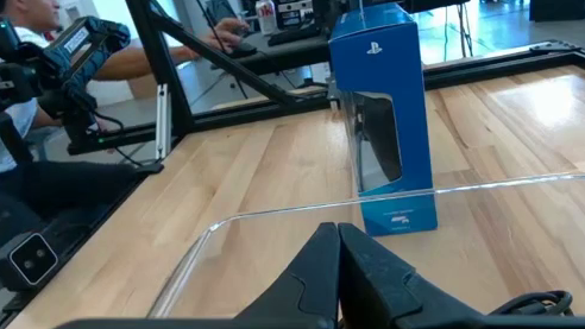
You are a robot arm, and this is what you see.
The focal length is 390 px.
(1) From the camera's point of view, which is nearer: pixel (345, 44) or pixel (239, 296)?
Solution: Should be pixel (345, 44).
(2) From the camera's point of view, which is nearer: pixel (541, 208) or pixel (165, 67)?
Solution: Should be pixel (541, 208).
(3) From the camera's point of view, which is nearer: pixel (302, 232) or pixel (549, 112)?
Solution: Should be pixel (302, 232).
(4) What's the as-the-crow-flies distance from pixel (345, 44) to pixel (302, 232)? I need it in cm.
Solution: That's roughly 19.5 centimeters.
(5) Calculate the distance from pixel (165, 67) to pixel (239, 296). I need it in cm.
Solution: I get 53.5 centimeters.
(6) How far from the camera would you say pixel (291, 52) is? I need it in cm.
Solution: It's roughly 110.0 centimeters from the lens.
